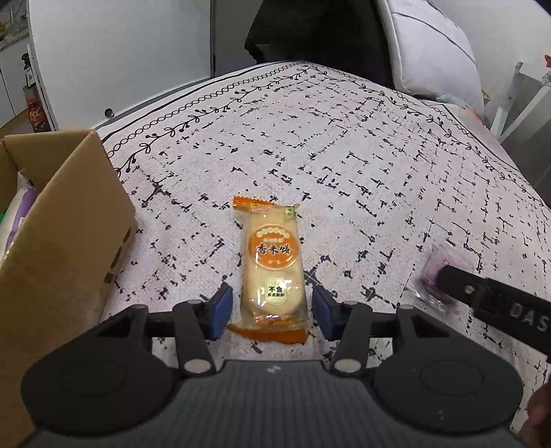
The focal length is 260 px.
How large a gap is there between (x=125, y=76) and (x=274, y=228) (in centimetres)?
124.3

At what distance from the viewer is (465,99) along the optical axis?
0.379 m

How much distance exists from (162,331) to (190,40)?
1443mm

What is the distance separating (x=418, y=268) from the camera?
174 mm

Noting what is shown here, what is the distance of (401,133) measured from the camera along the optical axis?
0.284 meters

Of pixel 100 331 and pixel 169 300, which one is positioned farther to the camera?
pixel 169 300

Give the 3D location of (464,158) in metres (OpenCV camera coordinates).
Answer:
(0.261, -0.098, 0.269)

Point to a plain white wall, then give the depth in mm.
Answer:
[121, 48], 778 mm

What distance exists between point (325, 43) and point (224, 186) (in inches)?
14.83

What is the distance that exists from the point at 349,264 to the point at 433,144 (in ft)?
0.784

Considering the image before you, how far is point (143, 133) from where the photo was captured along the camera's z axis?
0.807 feet

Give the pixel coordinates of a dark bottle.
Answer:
(36,114)

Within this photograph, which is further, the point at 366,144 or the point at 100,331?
the point at 366,144

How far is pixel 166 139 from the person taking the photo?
0.807ft

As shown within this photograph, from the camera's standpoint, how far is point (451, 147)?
28.3 centimetres

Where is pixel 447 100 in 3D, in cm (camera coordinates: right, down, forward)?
(31.0, -22.8, 33.2)

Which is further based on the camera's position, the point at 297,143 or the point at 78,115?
the point at 78,115

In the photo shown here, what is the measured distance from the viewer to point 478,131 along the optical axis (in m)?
0.299

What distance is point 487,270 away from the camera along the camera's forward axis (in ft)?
0.562

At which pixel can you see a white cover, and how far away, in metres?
[344, 145], 0.254 metres
